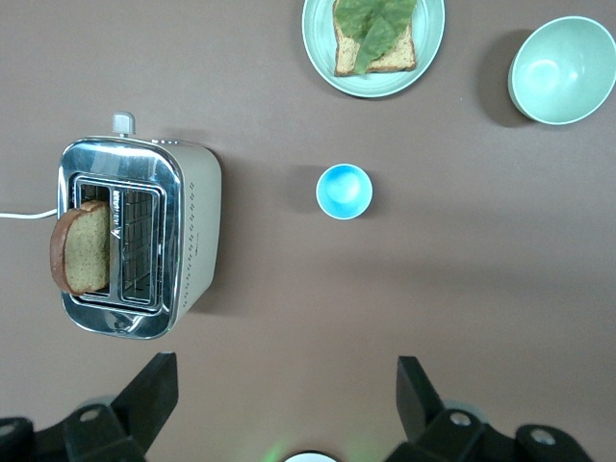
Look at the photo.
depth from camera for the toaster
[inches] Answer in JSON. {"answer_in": 16.8}
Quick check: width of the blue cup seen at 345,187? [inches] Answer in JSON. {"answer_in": 3.1}
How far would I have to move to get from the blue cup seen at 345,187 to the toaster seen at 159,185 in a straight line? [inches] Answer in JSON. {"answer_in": 10.6}
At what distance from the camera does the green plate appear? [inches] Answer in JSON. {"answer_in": 20.5}
